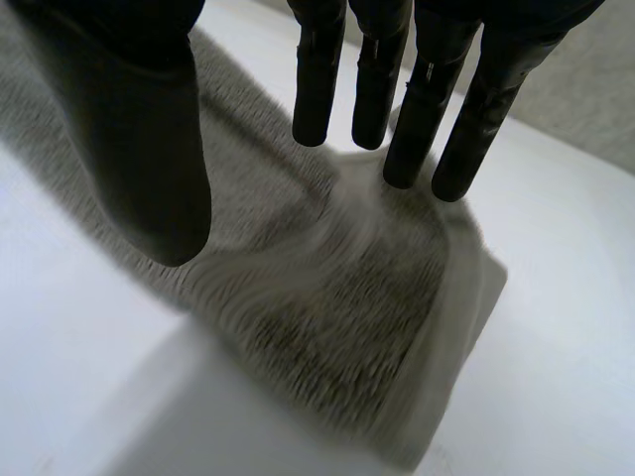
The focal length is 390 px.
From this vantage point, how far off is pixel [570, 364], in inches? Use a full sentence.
From the viewpoint of this photo, pixel [570, 364] is 14.4in away.
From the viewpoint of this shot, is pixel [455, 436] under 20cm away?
No
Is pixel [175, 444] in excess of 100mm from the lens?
Yes
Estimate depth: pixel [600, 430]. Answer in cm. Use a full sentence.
In camera coordinates, pixel [600, 430] has a depth of 33.1cm.
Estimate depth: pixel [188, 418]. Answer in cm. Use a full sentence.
The distance between the lens and pixel [188, 418] is 26.4cm.
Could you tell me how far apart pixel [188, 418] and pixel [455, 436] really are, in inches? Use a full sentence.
Pixel [188, 418] and pixel [455, 436] are 7.8in apart.
